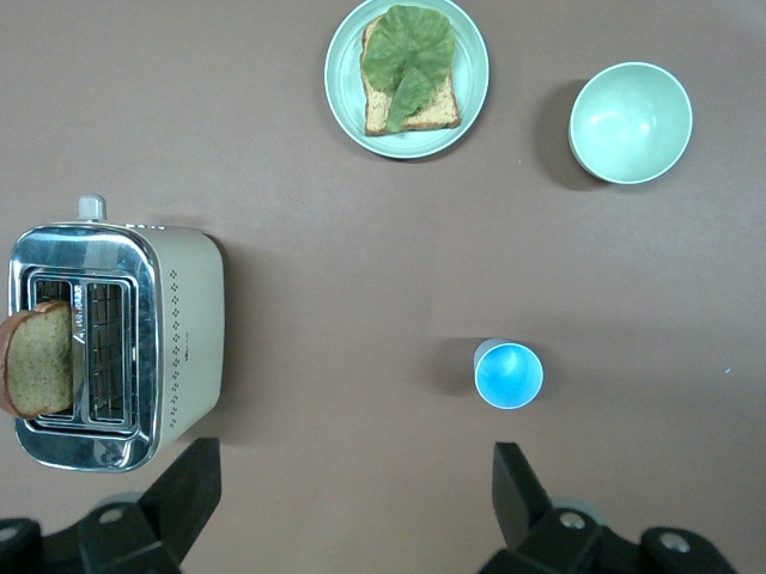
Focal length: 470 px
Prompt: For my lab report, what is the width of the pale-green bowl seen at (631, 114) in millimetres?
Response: 134 millimeters

